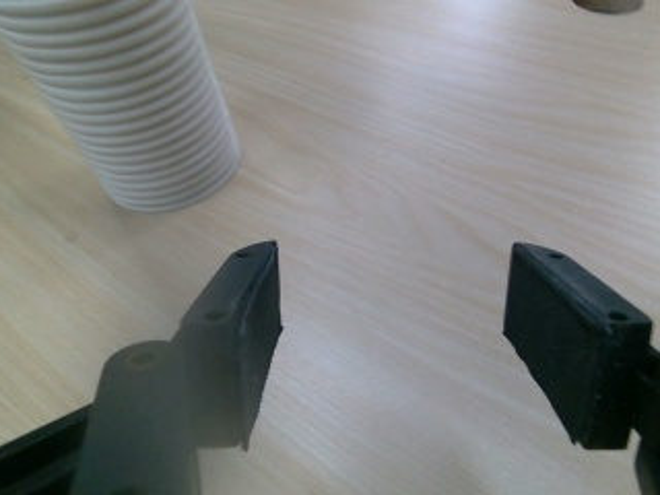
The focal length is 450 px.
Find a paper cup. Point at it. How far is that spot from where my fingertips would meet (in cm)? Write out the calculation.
Where the fingertips would meet: at (389, 273), depth ≈ 11.2 cm
Paper cup: at (112, 56), depth ≈ 16.0 cm
Ahead = object depth − fingertip depth = 16.0 − 11.2 = 4.8 cm
Right of the fingertips ≈ -9.6 cm
Down from the fingertips ≈ -7.5 cm
Straight-line distance = √(ahead² + right² + down²) = √(4.8² + (-9.6)² + (-7.5)²) = 13.1 cm
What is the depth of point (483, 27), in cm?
31.7
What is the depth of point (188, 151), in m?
0.204
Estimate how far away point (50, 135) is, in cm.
27.0
